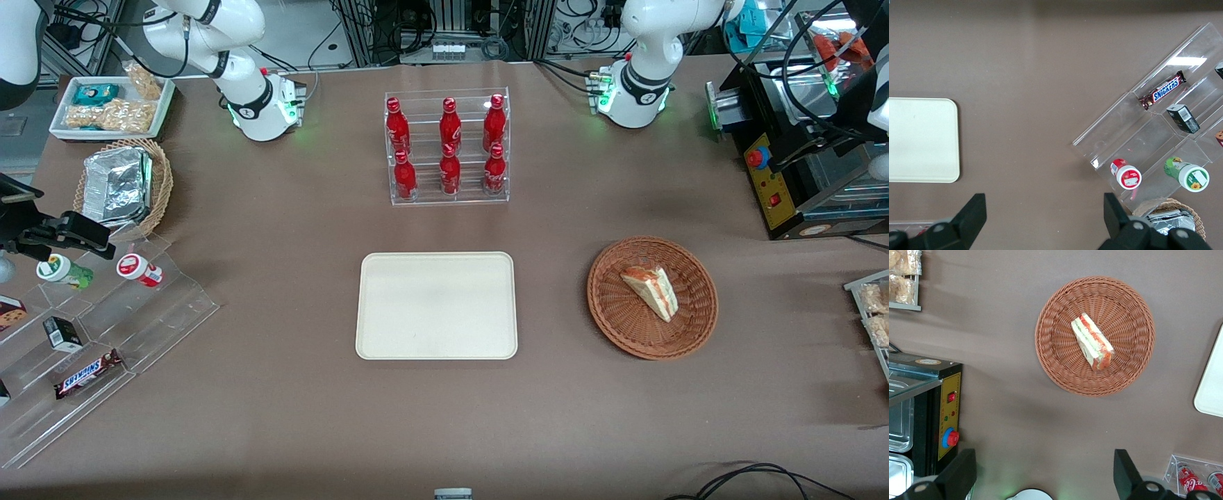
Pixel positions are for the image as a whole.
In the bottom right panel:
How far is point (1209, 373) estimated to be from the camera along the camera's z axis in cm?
61.1

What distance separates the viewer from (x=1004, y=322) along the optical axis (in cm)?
64.1

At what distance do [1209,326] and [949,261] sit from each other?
69.8 cm

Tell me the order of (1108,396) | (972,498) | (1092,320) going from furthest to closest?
(972,498) → (1108,396) → (1092,320)

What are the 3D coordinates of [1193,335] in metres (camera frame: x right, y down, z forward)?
(0.360, -0.102, 0.599)

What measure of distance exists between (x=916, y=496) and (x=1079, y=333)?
498 millimetres

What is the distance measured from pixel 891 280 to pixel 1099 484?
0.802 metres

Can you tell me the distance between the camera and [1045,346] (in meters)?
0.612

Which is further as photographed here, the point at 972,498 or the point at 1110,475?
the point at 972,498

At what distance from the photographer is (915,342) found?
676mm

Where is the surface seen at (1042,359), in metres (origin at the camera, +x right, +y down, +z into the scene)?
(-0.032, -0.039, 0.599)

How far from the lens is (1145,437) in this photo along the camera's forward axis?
667mm

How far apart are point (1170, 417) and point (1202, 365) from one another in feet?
0.549

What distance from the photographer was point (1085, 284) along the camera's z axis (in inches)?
21.84

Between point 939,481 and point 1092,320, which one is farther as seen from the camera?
point 1092,320

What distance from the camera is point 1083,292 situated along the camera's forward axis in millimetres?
579

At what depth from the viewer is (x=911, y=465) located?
62.6 centimetres

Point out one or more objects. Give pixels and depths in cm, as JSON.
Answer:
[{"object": "basket", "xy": [1056, 359], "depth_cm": 63.3}]
